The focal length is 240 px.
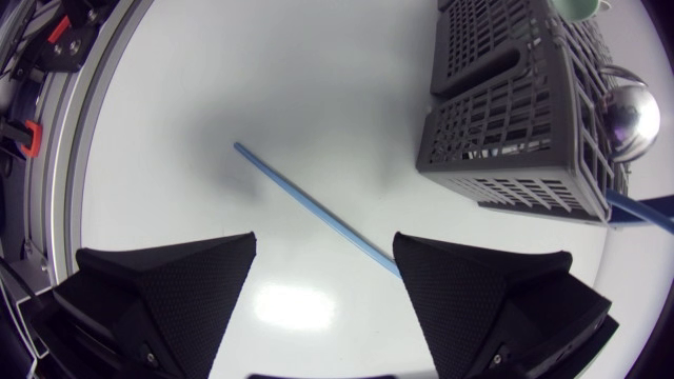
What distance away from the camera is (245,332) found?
144 mm

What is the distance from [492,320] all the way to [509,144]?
7.4cm

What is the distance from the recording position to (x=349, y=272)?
15.5cm

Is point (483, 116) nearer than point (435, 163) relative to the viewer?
Yes

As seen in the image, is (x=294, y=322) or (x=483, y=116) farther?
(x=294, y=322)

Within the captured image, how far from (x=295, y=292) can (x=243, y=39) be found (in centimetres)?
18.4

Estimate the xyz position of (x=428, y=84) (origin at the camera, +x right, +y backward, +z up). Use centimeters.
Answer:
(7.9, -16.6, 7.3)

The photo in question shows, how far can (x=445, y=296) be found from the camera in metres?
0.063

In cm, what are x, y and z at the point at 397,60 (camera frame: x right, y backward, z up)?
(5.4, -16.3, 9.0)

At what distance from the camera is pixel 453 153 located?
0.400 feet

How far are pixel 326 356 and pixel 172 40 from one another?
0.281 m

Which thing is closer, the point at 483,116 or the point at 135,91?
the point at 483,116

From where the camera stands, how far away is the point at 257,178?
5.82 inches

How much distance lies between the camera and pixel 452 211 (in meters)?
0.167

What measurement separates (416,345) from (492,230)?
0.404ft

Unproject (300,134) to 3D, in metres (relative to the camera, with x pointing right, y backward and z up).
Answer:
(-0.017, -0.152, 0.028)

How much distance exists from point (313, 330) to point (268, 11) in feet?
0.801

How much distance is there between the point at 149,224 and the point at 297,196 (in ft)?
0.371

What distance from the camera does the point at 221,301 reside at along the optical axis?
0.074 metres

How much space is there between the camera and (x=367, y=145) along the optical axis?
158 millimetres

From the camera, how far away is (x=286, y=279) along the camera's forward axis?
0.489 ft
